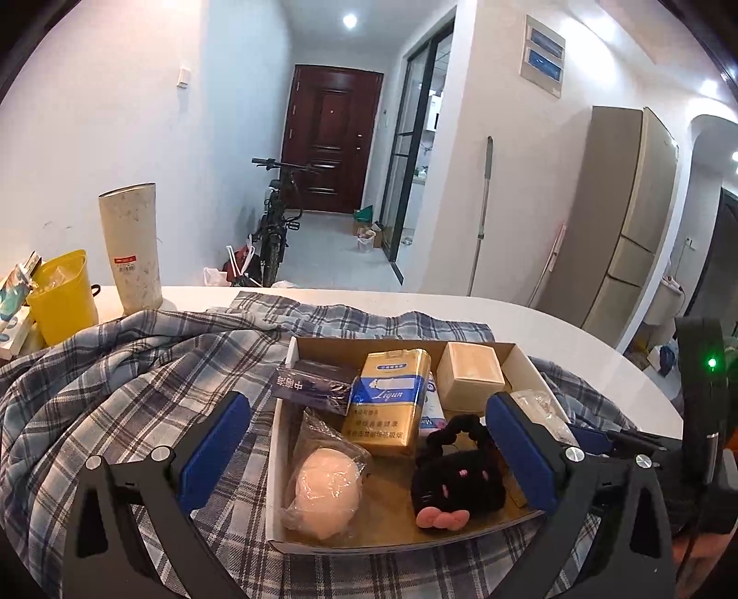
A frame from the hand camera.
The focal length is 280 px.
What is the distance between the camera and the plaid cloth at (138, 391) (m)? 0.178
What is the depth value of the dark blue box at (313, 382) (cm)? 16.8
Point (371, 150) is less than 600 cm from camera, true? Yes
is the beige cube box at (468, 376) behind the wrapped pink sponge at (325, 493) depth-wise Yes
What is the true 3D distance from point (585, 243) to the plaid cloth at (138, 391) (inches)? 77.1
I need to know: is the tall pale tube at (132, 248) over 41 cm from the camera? No
